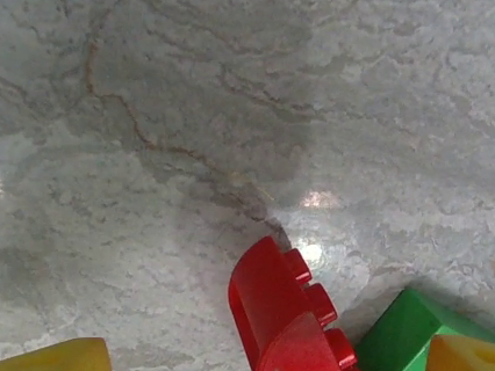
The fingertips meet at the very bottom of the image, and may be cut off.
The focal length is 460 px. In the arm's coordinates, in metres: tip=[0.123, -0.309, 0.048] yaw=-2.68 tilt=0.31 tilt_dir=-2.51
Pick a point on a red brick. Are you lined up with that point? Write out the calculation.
Red brick: pixel (291, 357)
Spot straight below the gripper: (257, 342)
Gap right in the image ≈ 0.007 m
Gap up in the image ≈ -0.002 m
Image right, in the arm's axes = (cos(yaw), sin(yaw)) = (cos(-2.68), sin(-2.68)) = (-0.895, -0.445)
Image up, in the arm's axes = (-sin(yaw), cos(yaw)) = (0.445, -0.895)
Move = gap right * image right + gap up * image up = 0.007 * (-0.895, -0.445) + (-0.002) * (0.445, -0.895) = (-0.007, -0.001) m
New position = tip + move = (0.123, -0.309) + (-0.007, -0.001) = (0.116, -0.310) m
Distance to move = sqrt((-0.007)^2 + (-0.001)^2) = 0.007 m
Lined up (within 0.02 m)? 0.007 < 0.02, so yes
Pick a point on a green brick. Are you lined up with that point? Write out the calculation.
Green brick: pixel (418, 351)
Spot straight below the gripper: (257, 342)
Gap right in the image ≈ 0.051 m
Gap up in the image ≈ -0.024 m
Image right, in the arm's axes = (cos(yaw), sin(yaw)) = (cos(-2.68), sin(-2.68)) = (-0.895, -0.445)
Image up, in the arm's axes = (-sin(yaw), cos(yaw)) = (0.445, -0.895)
Move = gap right * image right + gap up * image up = 0.051 * (-0.895, -0.445) + (-0.024) * (0.445, -0.895) = (-0.056, -0.001) m
New position = tip + move = (0.123, -0.309) + (-0.056, -0.001) = (0.067, -0.310) m
Distance to move = sqrt((-0.056)^2 + (-0.001)^2) = 0.056 m
Lined up (within 0.02 m)? 0.056 >= 0.02, so no
